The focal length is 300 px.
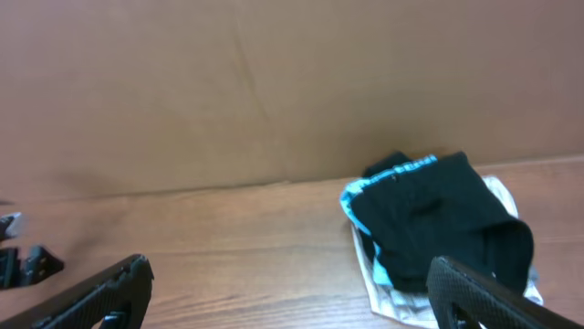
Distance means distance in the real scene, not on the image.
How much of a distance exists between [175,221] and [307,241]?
0.330 meters

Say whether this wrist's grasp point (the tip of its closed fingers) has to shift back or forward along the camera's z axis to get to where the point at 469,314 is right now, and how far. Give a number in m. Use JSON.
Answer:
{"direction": "back", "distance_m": 0.019}

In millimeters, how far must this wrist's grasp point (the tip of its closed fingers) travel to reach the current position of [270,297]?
526

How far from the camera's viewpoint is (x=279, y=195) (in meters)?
0.706

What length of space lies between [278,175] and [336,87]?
0.945ft

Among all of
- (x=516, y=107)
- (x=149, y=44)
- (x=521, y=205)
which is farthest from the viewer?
(x=521, y=205)

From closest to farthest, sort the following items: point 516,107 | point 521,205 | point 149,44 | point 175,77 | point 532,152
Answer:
point 149,44 → point 175,77 → point 516,107 → point 521,205 → point 532,152

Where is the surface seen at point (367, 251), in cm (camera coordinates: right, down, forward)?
(13.4, 15.3, 50.9)

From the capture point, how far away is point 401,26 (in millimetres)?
413

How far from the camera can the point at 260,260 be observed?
0.618m

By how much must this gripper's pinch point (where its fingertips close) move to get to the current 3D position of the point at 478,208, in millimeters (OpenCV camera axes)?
(258, 27, 305)

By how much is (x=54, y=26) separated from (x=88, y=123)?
0.204 metres

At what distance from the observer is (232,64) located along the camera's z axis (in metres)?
0.466

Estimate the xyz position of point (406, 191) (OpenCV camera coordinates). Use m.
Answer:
(0.177, 0.043, 0.447)

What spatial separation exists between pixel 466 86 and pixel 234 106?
40.3cm

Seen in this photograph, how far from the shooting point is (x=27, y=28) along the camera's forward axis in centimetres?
41.8

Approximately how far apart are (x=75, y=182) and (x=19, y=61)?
378 millimetres

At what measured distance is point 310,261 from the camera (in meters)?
0.595

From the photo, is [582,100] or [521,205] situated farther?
[521,205]

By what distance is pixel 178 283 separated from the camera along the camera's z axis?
24.55 inches

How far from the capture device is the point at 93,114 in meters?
0.555

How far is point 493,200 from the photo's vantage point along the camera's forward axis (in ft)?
1.347

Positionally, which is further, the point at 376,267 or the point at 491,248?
the point at 376,267

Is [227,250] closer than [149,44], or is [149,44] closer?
[149,44]

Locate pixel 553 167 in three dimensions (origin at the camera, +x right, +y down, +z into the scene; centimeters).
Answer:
(54.8, 1.0, 60.9)

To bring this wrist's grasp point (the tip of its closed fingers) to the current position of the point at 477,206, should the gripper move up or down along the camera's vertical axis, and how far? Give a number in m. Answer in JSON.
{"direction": "down", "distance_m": 0.025}

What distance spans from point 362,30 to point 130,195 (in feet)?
2.324
